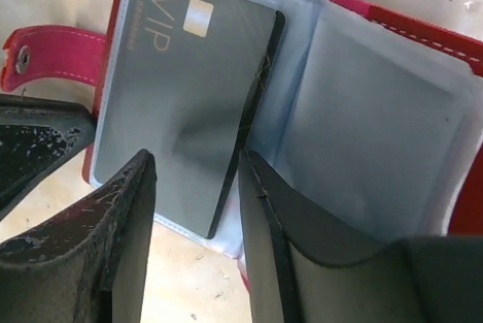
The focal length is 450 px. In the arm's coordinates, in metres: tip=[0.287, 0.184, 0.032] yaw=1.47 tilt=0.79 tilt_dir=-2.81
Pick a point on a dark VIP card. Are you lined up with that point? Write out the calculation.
Dark VIP card: at (199, 38)
Where the gripper would land, going straight down: (203, 153)
Gap right in the picture ~ -0.001 m
Gap up in the picture ~ 0.039 m
Picture right, in the arm's axes = (cos(yaw), sin(yaw)) = (cos(1.47), sin(1.47)) = (0.101, 0.995)
Picture up, in the arm's axes = (-sin(yaw), cos(yaw)) = (-0.995, 0.101)
Move = gap right * picture right + gap up * picture up = -0.001 * (0.101, 0.995) + 0.039 * (-0.995, 0.101) = (-0.039, 0.003) m
Goal = tip + move = (0.287, 0.184) + (-0.039, 0.003) = (0.248, 0.187) m
Length of the move = sqrt((-0.039)**2 + 0.003**2) = 0.039 m
Lined up (within 0.02 m)? 0.039 >= 0.02, so no
